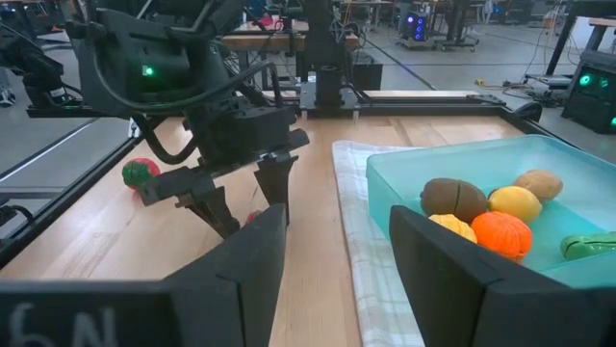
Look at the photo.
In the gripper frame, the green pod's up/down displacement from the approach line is 4.1 inches down.
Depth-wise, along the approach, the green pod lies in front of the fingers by 5.4 inches.
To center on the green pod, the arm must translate right.
